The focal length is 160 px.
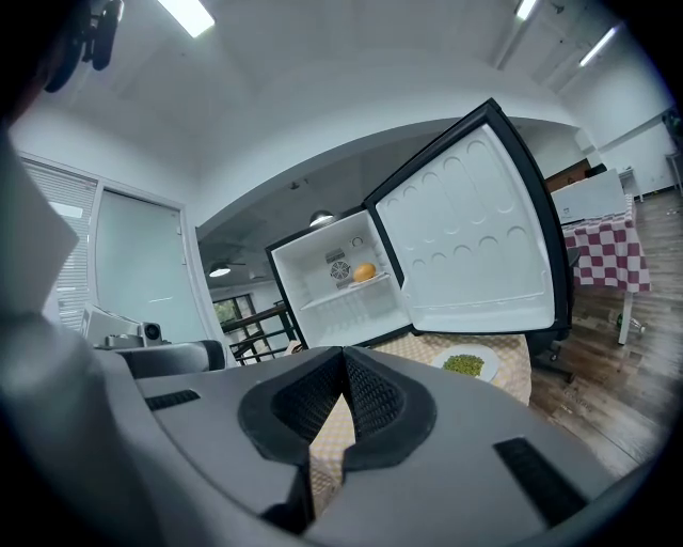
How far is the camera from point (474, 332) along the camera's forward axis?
0.298 m

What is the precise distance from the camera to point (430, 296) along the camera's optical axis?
41.5 centimetres

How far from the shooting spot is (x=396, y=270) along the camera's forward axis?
1.558ft

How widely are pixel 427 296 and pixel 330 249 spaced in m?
0.482

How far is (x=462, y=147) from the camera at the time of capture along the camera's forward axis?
0.231 meters

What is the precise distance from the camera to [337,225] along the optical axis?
0.565 metres

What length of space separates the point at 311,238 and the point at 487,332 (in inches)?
23.45

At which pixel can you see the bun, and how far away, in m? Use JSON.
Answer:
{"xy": [364, 272], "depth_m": 0.599}

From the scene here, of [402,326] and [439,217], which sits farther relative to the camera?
[402,326]

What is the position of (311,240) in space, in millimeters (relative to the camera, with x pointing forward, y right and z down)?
(614, -123, -120)

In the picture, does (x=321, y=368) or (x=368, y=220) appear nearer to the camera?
(x=321, y=368)

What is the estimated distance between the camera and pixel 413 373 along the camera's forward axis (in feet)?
0.222

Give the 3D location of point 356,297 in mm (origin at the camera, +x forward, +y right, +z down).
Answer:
(754, 67, 123)

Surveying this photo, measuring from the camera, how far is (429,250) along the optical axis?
377 mm

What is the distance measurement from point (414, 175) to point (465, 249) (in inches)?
8.32

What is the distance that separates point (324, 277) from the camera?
29.93 inches

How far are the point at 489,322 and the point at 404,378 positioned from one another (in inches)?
15.05

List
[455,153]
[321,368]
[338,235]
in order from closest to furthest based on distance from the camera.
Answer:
1. [321,368]
2. [455,153]
3. [338,235]
